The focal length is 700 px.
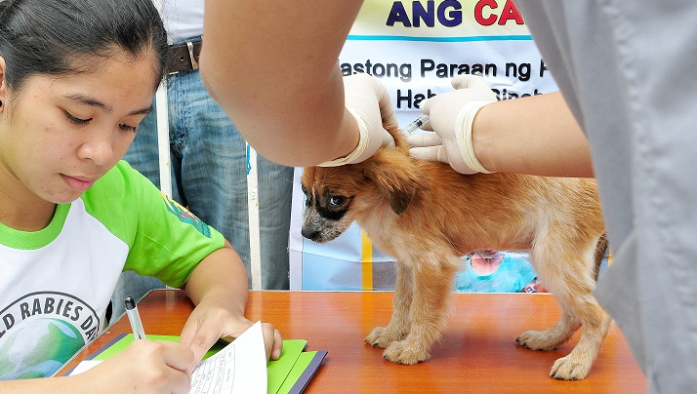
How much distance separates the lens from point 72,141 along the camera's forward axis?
42.2 inches

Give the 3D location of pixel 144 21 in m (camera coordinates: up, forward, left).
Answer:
(0.29, 1.17, 0.34)

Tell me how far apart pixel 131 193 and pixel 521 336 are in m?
0.80

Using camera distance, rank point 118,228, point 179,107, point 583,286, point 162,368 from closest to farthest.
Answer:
point 162,368, point 583,286, point 118,228, point 179,107

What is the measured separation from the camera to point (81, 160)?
1.09m

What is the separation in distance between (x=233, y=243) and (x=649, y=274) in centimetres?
188

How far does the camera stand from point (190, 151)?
2.06 meters

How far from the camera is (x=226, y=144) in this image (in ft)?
6.72

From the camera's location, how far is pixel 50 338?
1.19 metres

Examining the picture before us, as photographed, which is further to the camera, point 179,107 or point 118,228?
point 179,107

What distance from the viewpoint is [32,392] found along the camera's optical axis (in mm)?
905

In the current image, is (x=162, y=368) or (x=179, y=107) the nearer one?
(x=162, y=368)

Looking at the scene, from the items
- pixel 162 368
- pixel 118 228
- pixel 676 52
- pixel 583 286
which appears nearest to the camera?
pixel 676 52

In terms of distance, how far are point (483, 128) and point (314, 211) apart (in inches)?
14.0

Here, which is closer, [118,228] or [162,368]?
[162,368]

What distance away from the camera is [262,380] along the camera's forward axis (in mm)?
1014

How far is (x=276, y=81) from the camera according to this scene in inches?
23.6

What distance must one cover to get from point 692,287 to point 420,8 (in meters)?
1.98

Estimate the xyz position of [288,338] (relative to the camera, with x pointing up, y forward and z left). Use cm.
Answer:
(-25, 123, 11)

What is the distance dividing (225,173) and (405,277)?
967 millimetres

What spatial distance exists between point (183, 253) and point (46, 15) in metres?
0.55

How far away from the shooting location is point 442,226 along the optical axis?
1.20 meters

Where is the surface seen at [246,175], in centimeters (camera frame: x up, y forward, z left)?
(7, 208, 30)
